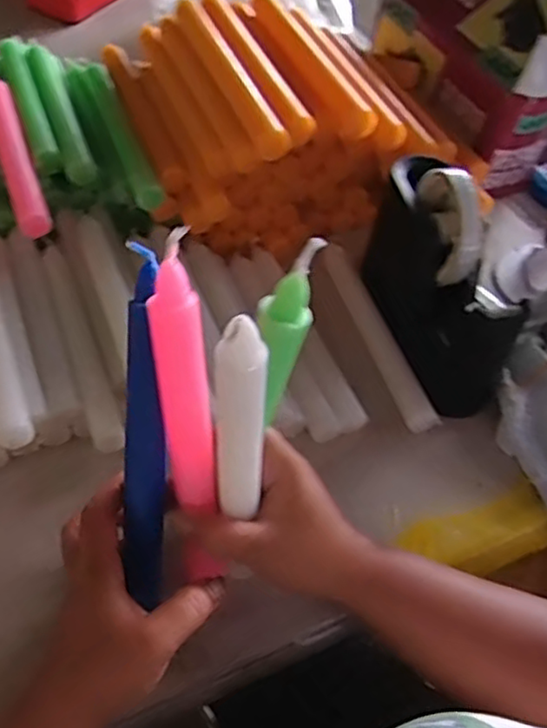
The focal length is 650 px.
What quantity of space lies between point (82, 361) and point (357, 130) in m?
0.276

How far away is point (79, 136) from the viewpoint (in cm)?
56.7

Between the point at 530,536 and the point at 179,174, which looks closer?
the point at 530,536

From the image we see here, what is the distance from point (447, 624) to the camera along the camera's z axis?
0.360 metres

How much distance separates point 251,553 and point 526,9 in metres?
0.568

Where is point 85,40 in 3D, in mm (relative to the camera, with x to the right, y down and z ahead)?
(-238, -399, 855)

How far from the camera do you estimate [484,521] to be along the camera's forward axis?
0.444 meters

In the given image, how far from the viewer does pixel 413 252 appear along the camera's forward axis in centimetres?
51.6

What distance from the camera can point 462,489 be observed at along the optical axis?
0.463m

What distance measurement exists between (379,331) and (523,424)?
0.134 metres

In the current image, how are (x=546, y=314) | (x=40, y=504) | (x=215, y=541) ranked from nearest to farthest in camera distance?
(x=215, y=541) < (x=40, y=504) < (x=546, y=314)

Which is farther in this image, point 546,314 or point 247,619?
point 546,314

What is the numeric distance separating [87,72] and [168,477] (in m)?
0.456

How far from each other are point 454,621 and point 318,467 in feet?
0.488

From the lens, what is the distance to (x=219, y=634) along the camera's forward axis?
1.254 feet

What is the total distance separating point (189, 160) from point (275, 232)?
0.096 meters

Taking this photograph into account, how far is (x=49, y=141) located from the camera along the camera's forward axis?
55.8 centimetres

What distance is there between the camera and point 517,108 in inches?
24.04

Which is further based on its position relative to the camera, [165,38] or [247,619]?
[165,38]

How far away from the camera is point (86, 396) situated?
1.464 feet

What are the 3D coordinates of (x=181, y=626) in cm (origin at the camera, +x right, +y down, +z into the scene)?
(-4.6, 13.1, 30.6)

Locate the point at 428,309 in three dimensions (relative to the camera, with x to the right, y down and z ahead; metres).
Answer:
(0.118, -0.039, 0.514)

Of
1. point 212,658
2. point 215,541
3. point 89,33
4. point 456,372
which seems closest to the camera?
point 215,541
